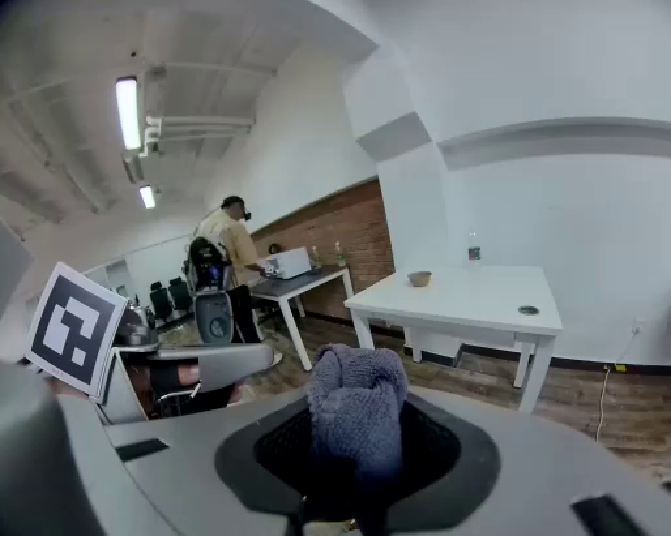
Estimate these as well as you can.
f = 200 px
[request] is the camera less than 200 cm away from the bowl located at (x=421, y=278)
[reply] Yes.
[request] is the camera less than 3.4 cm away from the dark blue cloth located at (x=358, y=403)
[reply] No.
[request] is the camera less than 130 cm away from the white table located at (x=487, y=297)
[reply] Yes.
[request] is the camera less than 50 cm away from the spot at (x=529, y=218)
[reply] No.
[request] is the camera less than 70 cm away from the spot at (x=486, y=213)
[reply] No.
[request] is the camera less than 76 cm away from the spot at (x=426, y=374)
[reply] No.
